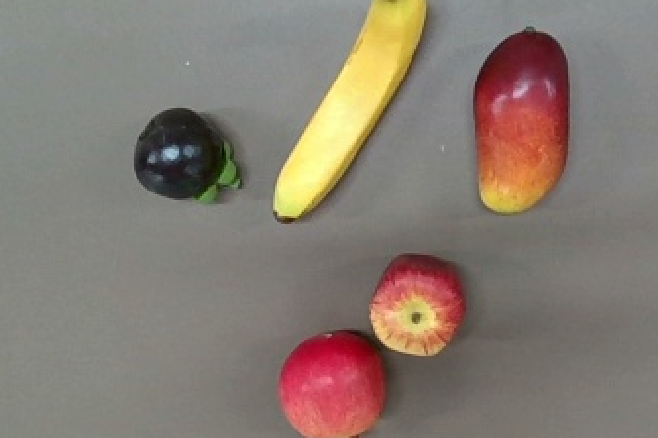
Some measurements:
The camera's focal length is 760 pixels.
Q1. how far the dark-red-and-yellow mango-like fruit at (523,75) from the banana at (387,40)
A: 18 cm B: 9 cm C: 5 cm D: 2 cm
A1. B: 9 cm

Q2. What's the actual width across the dark-red-and-yellow mango-like fruit?
A: 6 cm B: 13 cm
A2. A: 6 cm

Q3. What is the real-world size of the dark-red-and-yellow mango-like fruit at its longest?
A: 8 cm B: 12 cm C: 26 cm D: 18 cm
A3. B: 12 cm

Q4. How wide is the apple at (419,295) where the fingers would close on it?
A: 6 cm B: 10 cm C: 4 cm
A4. A: 6 cm

